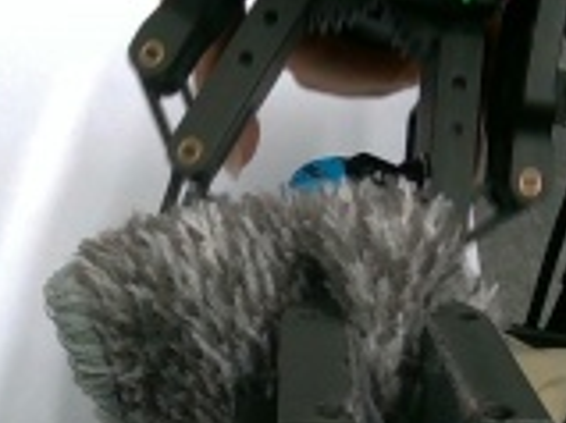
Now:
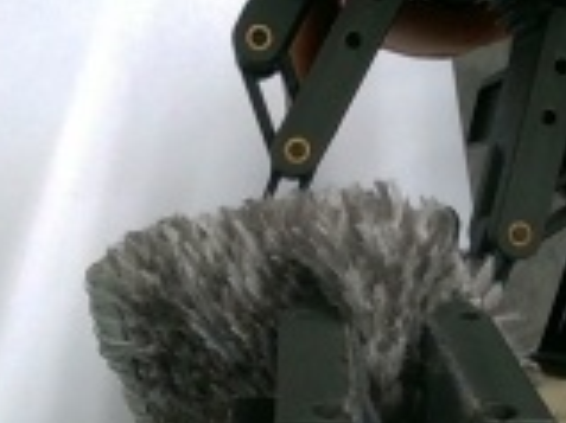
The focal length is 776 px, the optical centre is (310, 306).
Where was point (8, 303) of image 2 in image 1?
[3, 232]
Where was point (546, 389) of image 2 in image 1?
[535, 358]
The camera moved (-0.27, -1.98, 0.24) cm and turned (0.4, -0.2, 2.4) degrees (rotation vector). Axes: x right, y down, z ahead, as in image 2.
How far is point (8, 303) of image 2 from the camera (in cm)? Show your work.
Same point in image 1: (3, 232)
Lens distortion: small
Corrected for the turn = (3, 232) rotated by (-0.4, 0.2, -2.4) degrees = (4, 250)
Disparity in y = 250 - 303 = -53 px
Pixels from centre = 250 - 306 = -56 px
Depth = (focal length * move down - pixels from centre * move ahead) / disparity = (776 * (-1.98) - (-56) * 0.24) / (-53) = (-1536.48 - (-13.44)) / (-53) = -1523.04 / (-53) = 28.7 cm
